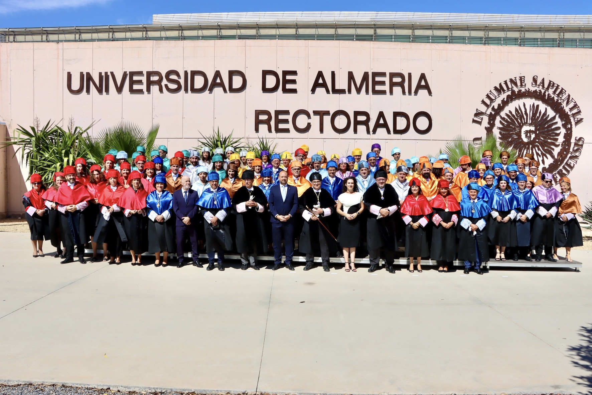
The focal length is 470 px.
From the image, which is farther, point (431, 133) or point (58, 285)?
point (431, 133)

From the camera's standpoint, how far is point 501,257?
892 centimetres

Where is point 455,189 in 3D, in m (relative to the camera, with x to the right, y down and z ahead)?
(3.08, -0.15, 9.01)

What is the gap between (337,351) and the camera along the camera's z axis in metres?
4.41

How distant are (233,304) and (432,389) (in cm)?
301

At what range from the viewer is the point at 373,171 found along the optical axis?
10438 millimetres

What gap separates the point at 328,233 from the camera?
8805 millimetres

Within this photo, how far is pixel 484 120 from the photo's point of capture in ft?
54.9

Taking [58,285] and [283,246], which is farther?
[283,246]

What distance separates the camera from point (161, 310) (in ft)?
18.7

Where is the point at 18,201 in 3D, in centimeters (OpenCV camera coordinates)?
(-1039, 15, 1745)

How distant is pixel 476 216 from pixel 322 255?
113 inches

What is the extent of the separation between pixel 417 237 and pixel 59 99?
14309mm

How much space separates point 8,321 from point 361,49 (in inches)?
565

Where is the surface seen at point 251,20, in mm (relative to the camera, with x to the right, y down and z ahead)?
(-1772, -7074, 18656)

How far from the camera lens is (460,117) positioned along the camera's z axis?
16.7m

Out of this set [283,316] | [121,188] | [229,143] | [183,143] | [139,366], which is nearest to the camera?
[139,366]

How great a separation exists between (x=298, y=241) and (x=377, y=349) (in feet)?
15.9

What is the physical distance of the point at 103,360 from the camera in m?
4.15

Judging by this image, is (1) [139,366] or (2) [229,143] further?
(2) [229,143]

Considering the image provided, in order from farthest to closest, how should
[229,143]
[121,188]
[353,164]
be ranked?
[229,143]
[353,164]
[121,188]

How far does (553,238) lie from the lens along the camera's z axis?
8.95 metres

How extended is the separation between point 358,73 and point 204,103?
5.57 metres
